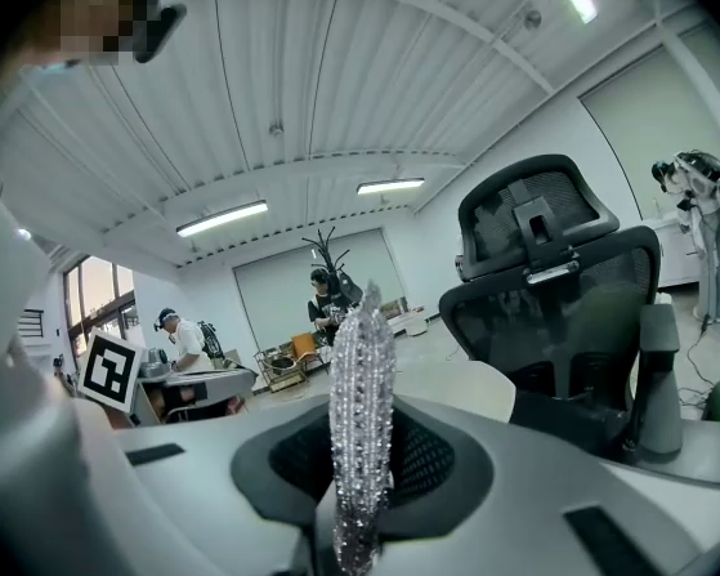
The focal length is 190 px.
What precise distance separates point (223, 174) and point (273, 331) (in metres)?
2.895

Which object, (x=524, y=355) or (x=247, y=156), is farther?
(x=247, y=156)

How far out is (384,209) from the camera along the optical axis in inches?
179.15

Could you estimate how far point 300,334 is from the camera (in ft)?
12.633

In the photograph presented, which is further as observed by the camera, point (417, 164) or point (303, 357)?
point (303, 357)

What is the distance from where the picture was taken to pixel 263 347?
3.634 metres

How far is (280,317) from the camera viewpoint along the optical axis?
12.497ft

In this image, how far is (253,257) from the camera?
3741 mm

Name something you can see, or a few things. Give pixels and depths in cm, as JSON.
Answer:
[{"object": "scrubber", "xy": [361, 385], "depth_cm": 7.2}]

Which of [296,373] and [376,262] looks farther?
[376,262]

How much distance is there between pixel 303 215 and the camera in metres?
3.573

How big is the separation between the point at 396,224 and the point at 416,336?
273.7 cm

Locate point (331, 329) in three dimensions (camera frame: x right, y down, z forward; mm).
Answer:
(-297, 427, 1986)

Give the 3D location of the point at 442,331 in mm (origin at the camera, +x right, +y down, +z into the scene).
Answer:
(1496, 790, 3295)

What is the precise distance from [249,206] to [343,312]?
178.1 centimetres

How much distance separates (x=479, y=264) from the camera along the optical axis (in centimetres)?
37.4

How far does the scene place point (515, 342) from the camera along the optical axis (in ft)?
1.207

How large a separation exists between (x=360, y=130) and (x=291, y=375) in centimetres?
385.3
